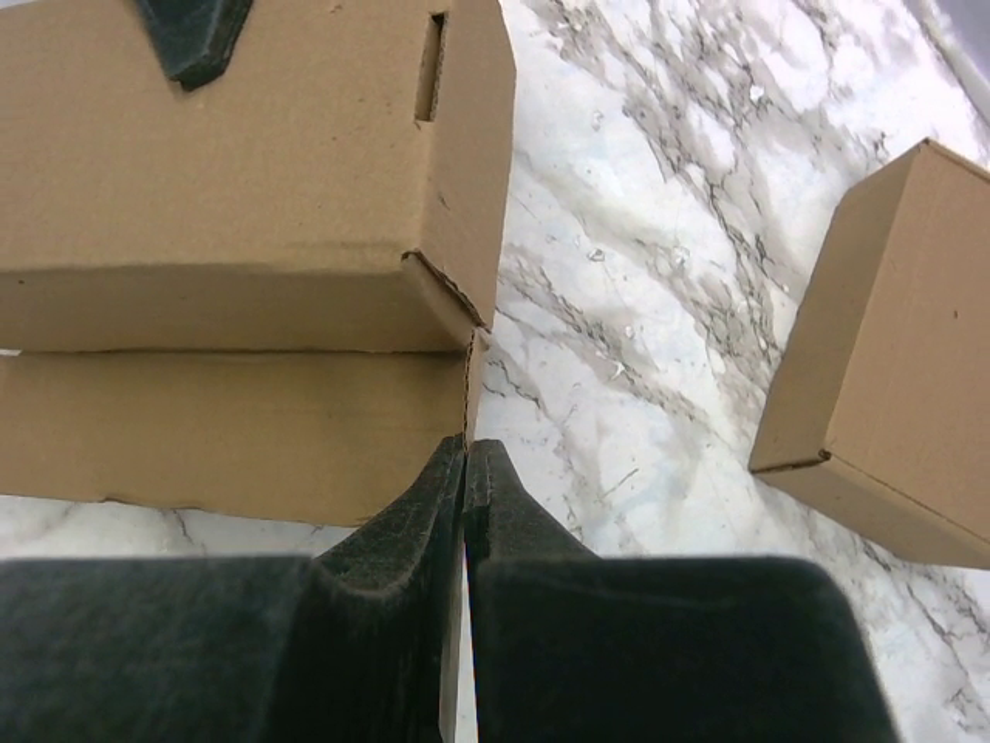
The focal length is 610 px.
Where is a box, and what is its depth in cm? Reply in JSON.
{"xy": [874, 429], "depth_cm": 24.8}
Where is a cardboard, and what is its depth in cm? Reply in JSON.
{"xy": [307, 202], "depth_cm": 13.7}
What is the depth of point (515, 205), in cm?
30.1
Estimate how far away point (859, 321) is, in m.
0.263
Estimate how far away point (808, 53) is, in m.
0.365
